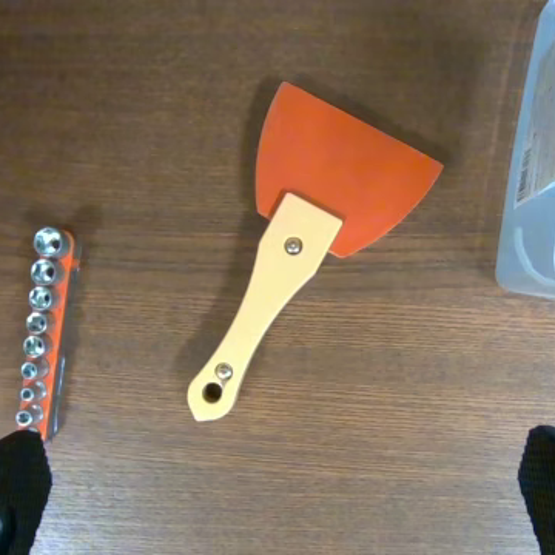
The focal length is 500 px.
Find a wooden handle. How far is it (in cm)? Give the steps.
Pixel: (310, 232)
Endpoints: (198, 419), (315, 207)
Span in pixels = √((315 − 198)² + (419 − 207)²) = 242 px
Real span ≈ 12.7 cm
Distance from the camera = focal length × real span / span in pixels = 500 × 12.7 / 242 = 26.2 cm
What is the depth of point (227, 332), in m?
0.279
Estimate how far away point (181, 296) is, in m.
0.282
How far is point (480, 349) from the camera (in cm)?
27.2
